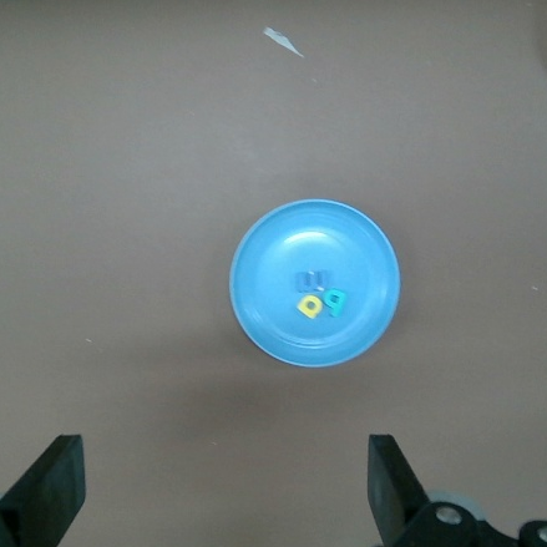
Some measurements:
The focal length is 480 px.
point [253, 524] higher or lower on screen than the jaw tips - lower
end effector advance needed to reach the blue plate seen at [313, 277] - 41.8 cm
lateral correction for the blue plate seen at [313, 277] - right
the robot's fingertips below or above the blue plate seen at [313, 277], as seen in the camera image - below
